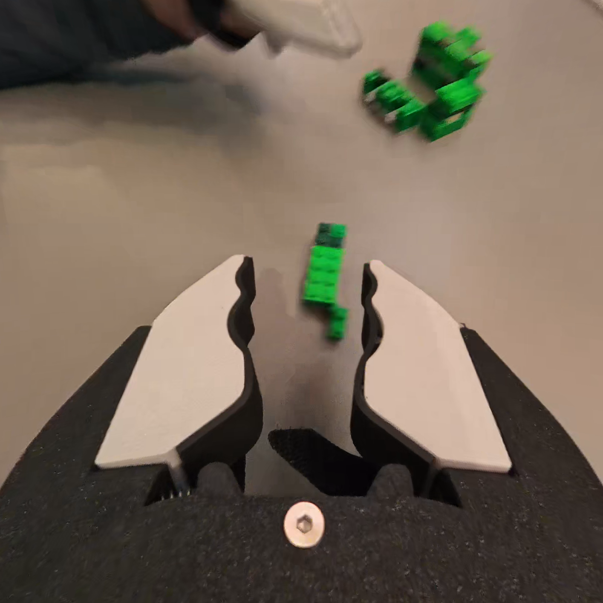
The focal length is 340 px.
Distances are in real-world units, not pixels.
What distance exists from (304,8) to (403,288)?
11.7cm

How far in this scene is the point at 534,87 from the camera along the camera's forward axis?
250 mm

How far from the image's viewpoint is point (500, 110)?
9.52 inches

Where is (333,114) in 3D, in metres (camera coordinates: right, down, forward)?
(0.023, -0.136, 0.242)

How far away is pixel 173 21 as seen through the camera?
20.3 cm

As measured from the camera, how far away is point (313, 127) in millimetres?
238

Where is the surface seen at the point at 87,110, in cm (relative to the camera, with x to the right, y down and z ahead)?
(-15.4, -13.9, 24.6)

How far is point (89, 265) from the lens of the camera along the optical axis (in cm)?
20.2

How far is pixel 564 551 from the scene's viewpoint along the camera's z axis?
0.168 ft

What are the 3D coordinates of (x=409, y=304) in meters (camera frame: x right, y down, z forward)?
(0.032, 0.000, 0.100)

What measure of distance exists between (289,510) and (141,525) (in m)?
0.021

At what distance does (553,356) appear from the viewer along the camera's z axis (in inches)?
7.08

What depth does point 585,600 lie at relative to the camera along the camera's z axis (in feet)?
0.153

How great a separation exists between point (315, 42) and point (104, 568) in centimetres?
17.2

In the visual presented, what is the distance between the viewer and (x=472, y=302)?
0.191m

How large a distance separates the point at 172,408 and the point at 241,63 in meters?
0.284

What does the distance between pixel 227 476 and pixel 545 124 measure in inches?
11.89
